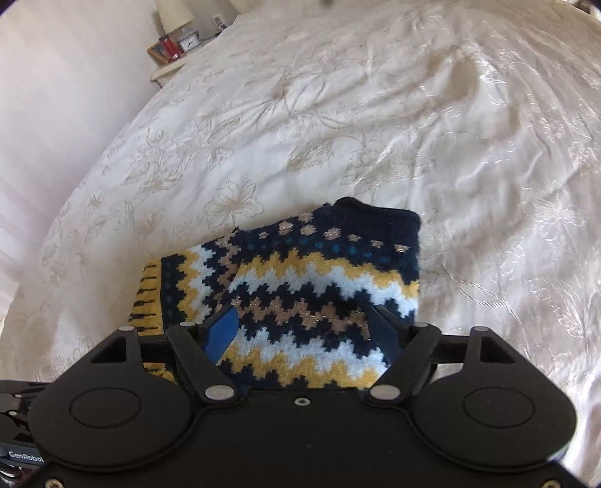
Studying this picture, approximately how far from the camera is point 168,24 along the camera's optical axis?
1.130 m

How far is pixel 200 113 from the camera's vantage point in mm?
456

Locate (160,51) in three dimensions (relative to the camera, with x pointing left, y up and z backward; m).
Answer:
(0.865, 1.164, -1.211)

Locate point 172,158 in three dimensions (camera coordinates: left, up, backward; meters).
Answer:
(0.212, 0.140, -0.401)

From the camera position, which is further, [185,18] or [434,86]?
[185,18]

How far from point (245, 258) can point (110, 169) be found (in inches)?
17.95

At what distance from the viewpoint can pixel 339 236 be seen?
0.635ft

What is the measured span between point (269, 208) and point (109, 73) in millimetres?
1600

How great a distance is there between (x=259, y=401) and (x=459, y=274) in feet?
0.610

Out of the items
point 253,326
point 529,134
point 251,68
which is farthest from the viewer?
point 251,68

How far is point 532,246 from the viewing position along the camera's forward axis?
0.570ft

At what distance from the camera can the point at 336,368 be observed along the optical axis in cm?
14.7

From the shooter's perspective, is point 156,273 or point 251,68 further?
point 251,68

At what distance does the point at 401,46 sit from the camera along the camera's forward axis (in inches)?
15.86

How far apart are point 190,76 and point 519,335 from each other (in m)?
0.829

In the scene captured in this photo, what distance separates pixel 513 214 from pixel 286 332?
0.686 ft

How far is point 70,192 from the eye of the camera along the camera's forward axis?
3.290 feet

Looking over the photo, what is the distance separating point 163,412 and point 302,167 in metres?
0.273

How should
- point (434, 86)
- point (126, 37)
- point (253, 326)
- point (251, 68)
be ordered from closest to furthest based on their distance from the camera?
point (253, 326), point (434, 86), point (251, 68), point (126, 37)

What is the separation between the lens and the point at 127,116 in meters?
1.241

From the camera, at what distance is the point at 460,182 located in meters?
0.225

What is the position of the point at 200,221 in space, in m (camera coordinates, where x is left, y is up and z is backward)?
(0.116, 0.026, -0.298)

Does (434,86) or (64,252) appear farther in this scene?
(64,252)
